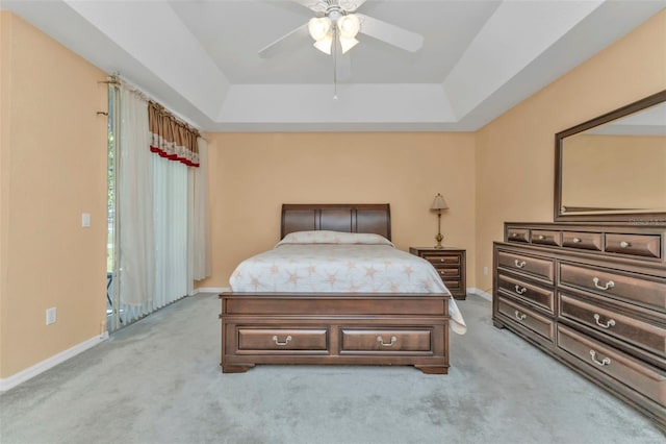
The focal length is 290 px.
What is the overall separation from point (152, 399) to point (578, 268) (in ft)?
9.90

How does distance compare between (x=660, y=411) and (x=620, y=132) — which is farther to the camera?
(x=620, y=132)

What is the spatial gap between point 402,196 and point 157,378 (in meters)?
3.81

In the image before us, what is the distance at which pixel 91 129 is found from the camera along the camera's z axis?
2.65 m

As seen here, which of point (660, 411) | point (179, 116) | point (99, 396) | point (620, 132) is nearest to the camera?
point (660, 411)

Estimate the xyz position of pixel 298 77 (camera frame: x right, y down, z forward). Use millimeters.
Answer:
(-459, -1897, 3873)

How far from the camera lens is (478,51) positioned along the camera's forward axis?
3.13 m

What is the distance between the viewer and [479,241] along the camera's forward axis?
15.0 ft

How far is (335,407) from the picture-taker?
69.1 inches

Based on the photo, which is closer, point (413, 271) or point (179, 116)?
point (413, 271)

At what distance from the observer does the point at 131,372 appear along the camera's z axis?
85.2 inches

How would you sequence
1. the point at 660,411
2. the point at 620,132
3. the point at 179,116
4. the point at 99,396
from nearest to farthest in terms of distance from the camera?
the point at 660,411 → the point at 99,396 → the point at 620,132 → the point at 179,116

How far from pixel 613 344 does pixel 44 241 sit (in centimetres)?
400

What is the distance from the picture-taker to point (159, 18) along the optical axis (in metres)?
2.59

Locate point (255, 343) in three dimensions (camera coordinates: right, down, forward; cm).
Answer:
(-57, 89, 215)

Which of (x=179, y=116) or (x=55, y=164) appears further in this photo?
(x=179, y=116)

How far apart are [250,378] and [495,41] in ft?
11.9

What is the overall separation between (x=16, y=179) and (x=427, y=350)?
10.3ft

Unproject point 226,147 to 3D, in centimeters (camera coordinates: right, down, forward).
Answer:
(-170, -119, 469)

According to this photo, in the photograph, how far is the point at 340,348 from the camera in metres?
2.15

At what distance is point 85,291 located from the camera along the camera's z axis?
8.50ft

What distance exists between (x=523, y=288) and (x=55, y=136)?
13.6 feet

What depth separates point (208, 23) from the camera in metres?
2.85
